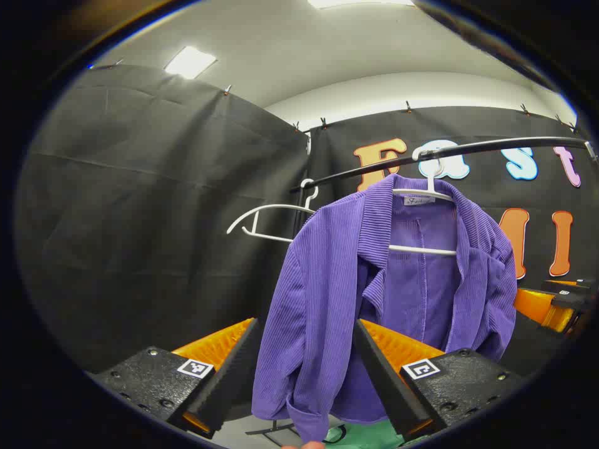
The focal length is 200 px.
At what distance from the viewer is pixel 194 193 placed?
697mm

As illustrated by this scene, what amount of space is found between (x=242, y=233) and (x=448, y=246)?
0.75 m

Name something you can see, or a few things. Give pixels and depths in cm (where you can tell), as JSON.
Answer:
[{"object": "purple ribbed jacket", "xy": [342, 293], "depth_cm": 22.2}, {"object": "empty white hanger", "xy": [268, 221]}, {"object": "dark rail", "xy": [474, 149]}, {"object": "green hamper", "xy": [368, 436]}]

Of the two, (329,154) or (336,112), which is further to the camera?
(336,112)

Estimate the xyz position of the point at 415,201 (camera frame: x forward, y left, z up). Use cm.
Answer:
(26.6, -17.6, 4.1)

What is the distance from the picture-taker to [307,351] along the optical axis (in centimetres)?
21.3

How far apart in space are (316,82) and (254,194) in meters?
2.49

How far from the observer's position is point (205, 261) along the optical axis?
691 mm

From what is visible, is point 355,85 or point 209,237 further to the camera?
point 355,85

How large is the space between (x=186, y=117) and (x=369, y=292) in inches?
39.29

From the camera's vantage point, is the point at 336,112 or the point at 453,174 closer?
the point at 453,174

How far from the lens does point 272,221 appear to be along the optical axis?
0.95 meters

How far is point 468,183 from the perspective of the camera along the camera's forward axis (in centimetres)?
55.5

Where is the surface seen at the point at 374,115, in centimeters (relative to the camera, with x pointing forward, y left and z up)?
(96.9, -43.5, 74.6)

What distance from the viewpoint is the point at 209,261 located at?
2.303 ft

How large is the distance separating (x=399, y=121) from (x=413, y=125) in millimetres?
92

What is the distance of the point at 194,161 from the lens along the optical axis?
0.71 m

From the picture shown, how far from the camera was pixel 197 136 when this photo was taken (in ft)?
2.36
